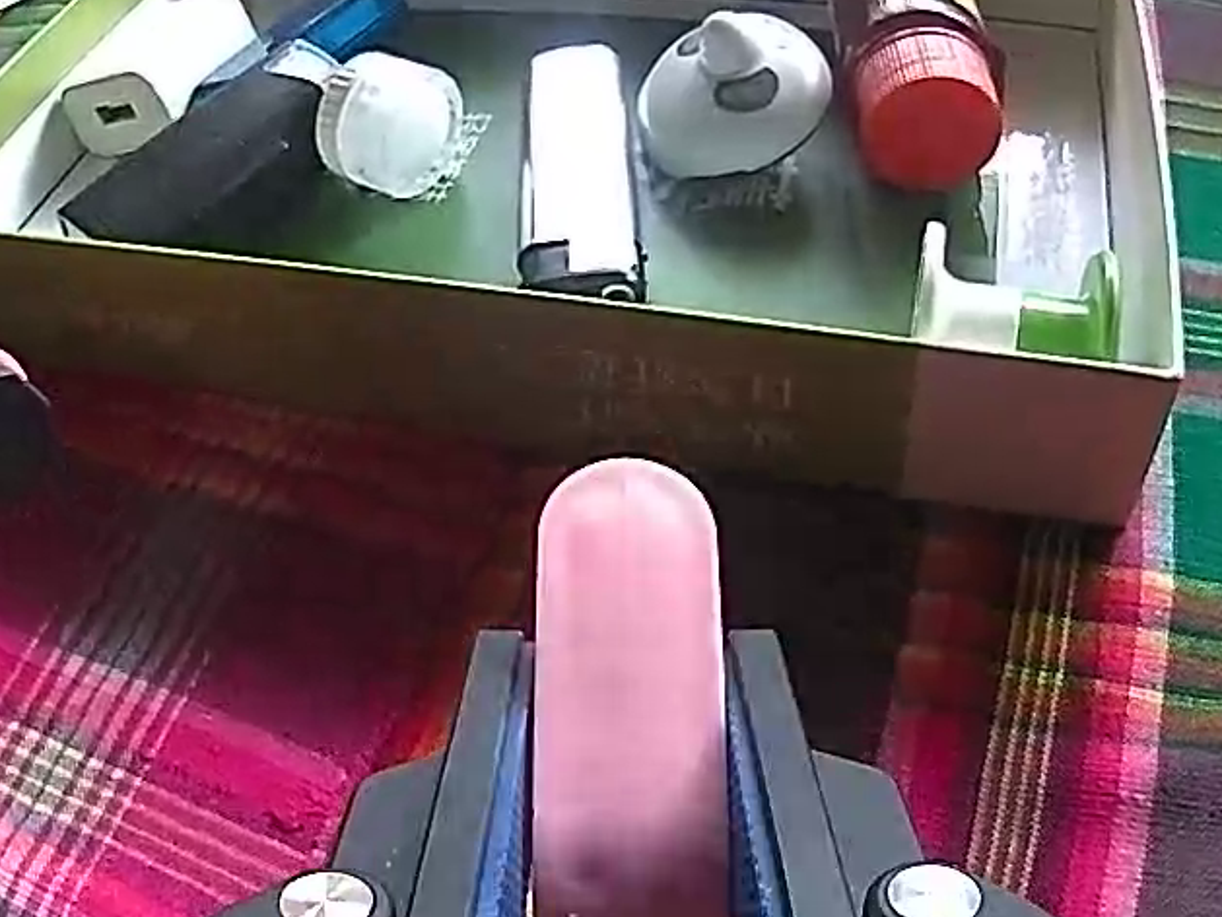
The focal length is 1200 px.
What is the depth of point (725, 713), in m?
0.105
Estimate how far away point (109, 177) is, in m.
0.214
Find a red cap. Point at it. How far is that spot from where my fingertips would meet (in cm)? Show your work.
Where the fingertips would meet: at (620, 698), depth ≈ 12.9 cm
Red cap: at (925, 86), depth ≈ 20.8 cm
Ahead = object depth - fingertip depth = 20.8 - 12.9 = 7.9 cm
Right of the fingertips ≈ 5.6 cm
Down from the fingertips ≈ -8.8 cm
Total distance = √(ahead² + right² + down²) = √(7.9² + 5.6² + (-8.8)²) = 13.1 cm
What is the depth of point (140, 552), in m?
0.190
